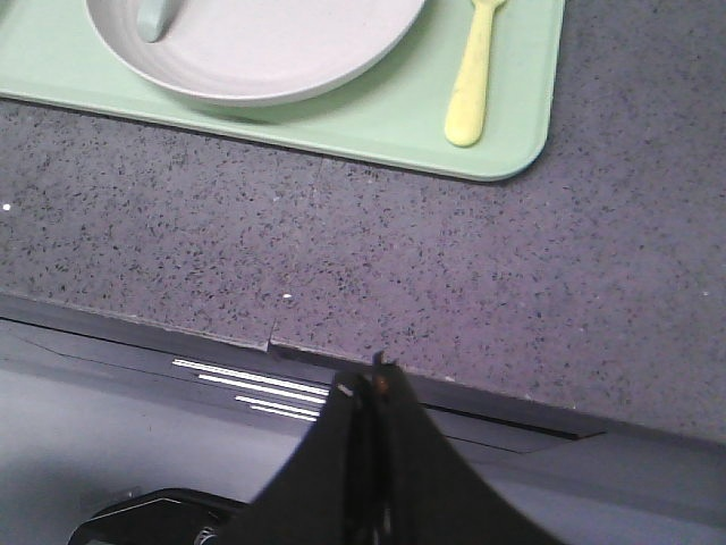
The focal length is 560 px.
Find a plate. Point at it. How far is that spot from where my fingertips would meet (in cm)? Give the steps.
Where the fingertips would meet: at (373, 412), depth ≈ 11.7 cm
Plate: at (228, 51), depth ≈ 36.3 cm
Forward = object depth - fingertip depth = 36.3 - 11.7 = 24.6 cm
Right of the fingertips ≈ -8.7 cm
Down from the fingertips ≈ -16.6 cm
Straight-line distance = √(forward² + right² + down²) = √(24.6² + (-8.7)² + (-16.6)²) = 30.9 cm
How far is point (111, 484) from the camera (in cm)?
105.5
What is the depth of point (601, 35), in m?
0.359
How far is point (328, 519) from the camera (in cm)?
6.5
